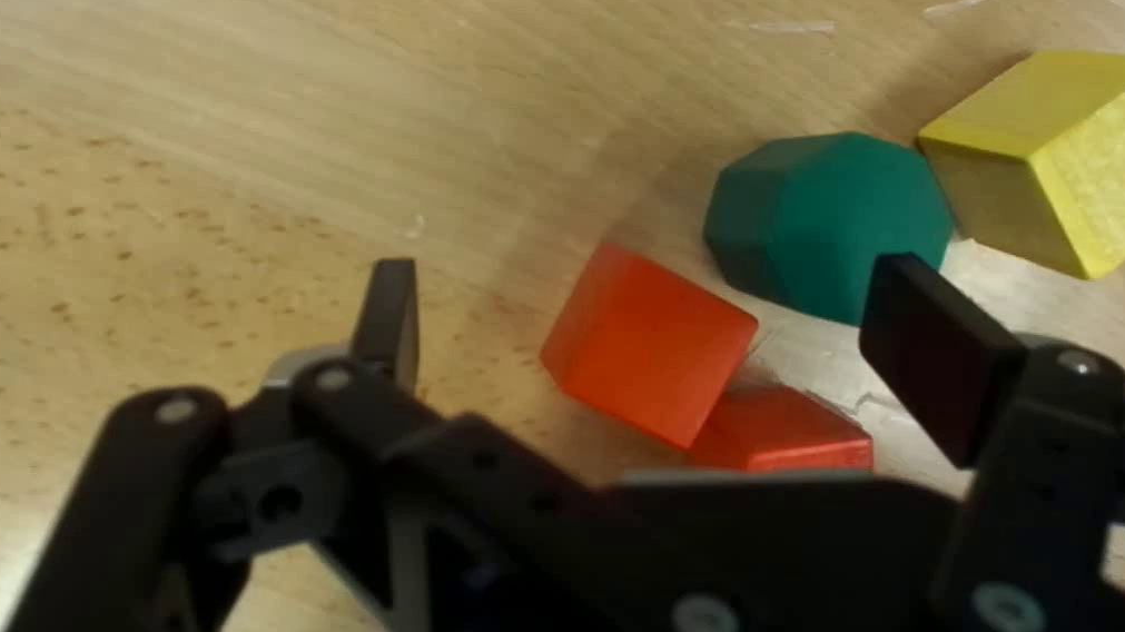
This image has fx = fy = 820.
**Were the yellow six-faced block @ (1074, 152) swapped with the smooth dark green many-sided block @ (826, 203), would the yellow six-faced block @ (1074, 152) move toward the left side of the frame?
(A) no (B) yes**
(B) yes

**If the yellow six-faced block @ (1074, 152) and the smooth dark green many-sided block @ (826, 203) were packed in a box in reverse order from how the photo shows them, which side would the yellow six-faced block @ (1074, 152) be on, left or right?
(A) left (B) right**
(A) left

